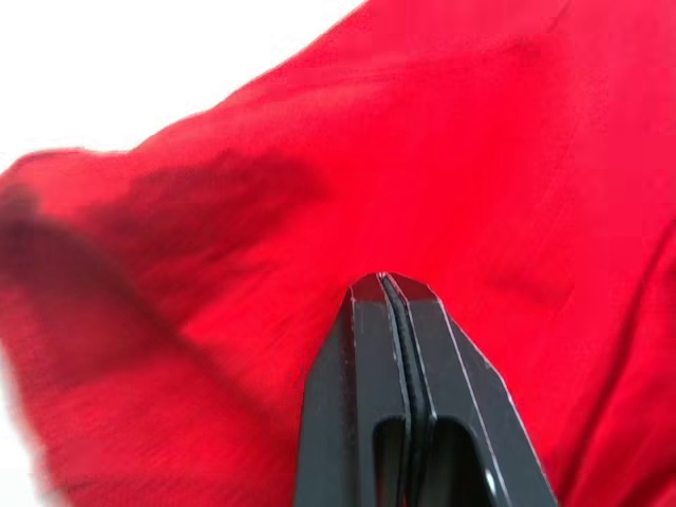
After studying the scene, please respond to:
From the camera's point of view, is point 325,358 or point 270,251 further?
point 270,251

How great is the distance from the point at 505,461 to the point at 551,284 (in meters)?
0.059

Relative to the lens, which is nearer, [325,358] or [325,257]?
[325,358]

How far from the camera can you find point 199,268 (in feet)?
0.284

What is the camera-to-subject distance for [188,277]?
0.086 metres

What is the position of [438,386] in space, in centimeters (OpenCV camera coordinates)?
(1.4, 1.9, 5.9)

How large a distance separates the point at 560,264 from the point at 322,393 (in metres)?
0.072

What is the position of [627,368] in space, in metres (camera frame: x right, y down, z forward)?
(0.068, 0.027, 0.097)

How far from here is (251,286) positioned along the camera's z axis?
0.089m

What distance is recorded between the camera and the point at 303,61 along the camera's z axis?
0.113 m

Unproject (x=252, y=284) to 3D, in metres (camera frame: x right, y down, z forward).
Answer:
(-0.018, 0.007, 0.089)

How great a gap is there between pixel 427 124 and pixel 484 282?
0.139 ft

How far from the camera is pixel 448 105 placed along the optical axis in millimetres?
108

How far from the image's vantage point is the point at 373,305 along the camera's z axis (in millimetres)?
72

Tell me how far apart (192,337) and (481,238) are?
0.229ft

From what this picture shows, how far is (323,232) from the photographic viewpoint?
0.094 metres

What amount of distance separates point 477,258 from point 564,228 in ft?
0.080

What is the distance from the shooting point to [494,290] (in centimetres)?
9.8

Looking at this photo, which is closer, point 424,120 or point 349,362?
point 349,362

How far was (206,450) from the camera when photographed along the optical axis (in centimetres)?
8.1
